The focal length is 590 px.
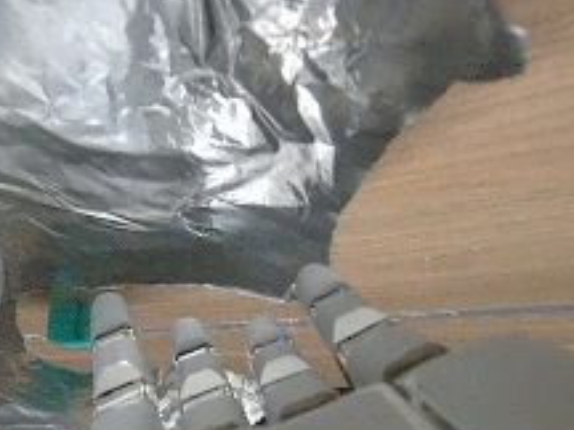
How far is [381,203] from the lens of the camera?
24.6 centimetres

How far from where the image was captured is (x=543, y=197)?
24.3cm

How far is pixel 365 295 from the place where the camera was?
1.166 feet

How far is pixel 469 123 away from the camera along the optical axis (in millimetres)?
198

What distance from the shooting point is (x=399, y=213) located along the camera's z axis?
0.255 meters

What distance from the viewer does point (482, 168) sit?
8.75 inches
